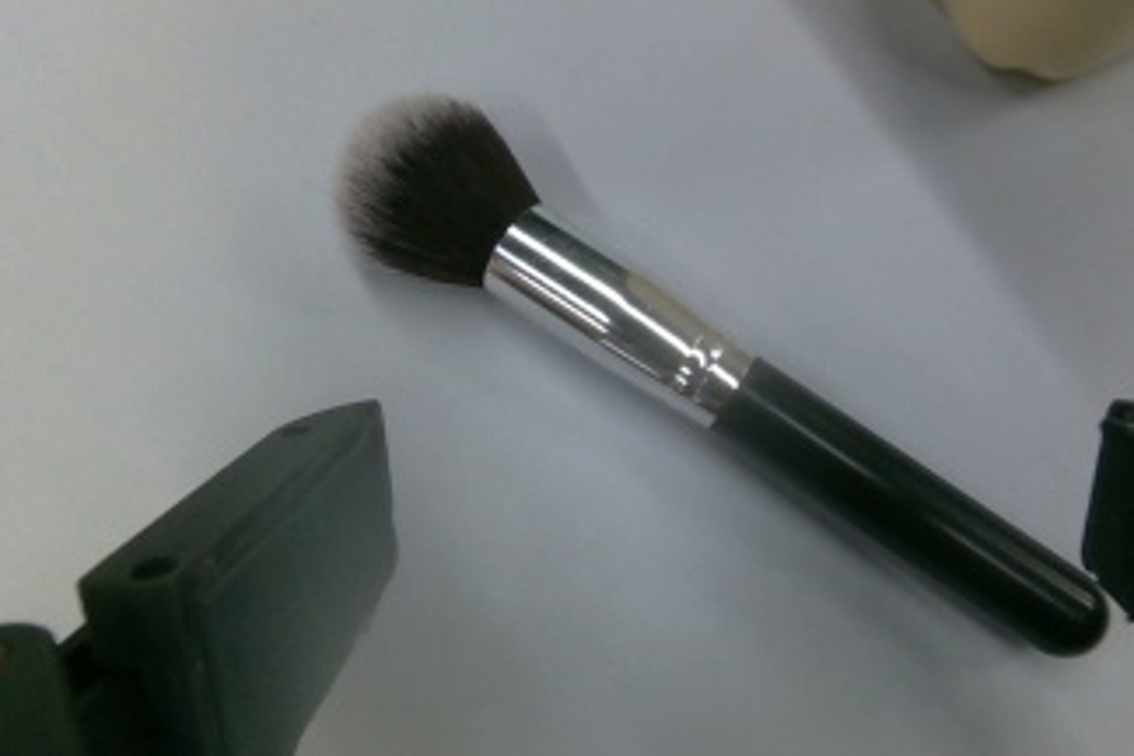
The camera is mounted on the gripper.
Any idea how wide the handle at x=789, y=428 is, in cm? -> 1.5 cm.
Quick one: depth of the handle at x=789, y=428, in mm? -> 136 mm.
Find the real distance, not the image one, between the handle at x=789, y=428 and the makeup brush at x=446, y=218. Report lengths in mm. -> 72 mm.
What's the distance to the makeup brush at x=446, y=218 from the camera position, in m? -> 0.135 m.
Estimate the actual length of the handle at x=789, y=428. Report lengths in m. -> 0.075 m.
